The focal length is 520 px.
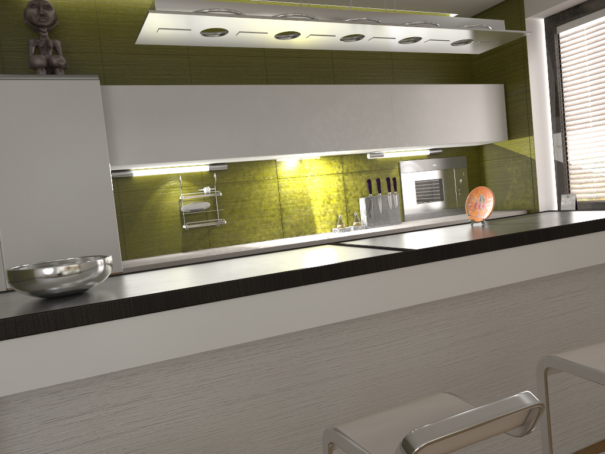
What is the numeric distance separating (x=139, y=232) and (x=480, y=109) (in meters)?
2.61

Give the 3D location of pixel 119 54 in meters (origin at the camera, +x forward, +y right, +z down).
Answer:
(3.16, -1.10, -1.04)

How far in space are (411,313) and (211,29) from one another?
2311mm

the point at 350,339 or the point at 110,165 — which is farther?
the point at 110,165

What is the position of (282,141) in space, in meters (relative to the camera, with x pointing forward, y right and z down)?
(3.25, -0.13, -0.53)

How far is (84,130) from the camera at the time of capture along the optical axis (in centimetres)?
265

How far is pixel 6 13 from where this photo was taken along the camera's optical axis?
2.90 metres

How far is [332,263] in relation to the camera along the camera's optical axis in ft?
5.67

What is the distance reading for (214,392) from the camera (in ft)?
5.82

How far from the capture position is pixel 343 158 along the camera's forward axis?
150 inches

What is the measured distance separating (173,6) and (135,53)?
1.56 metres

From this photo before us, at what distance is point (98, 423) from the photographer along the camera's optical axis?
162 centimetres

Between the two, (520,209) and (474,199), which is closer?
(474,199)

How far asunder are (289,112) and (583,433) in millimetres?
2366

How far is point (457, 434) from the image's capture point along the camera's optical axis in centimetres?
118

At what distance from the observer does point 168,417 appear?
1.71 m

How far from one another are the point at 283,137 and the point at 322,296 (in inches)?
68.5

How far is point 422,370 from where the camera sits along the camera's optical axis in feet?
7.04

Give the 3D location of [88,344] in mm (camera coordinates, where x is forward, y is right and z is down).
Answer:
(1415, -577, 318)

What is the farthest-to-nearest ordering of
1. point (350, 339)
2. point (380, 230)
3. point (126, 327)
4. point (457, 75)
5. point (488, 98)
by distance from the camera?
point (457, 75)
point (488, 98)
point (380, 230)
point (350, 339)
point (126, 327)

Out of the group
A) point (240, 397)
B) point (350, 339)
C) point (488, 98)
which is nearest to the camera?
point (240, 397)

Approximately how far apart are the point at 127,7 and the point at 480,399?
291cm

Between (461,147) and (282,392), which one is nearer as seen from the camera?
(282,392)
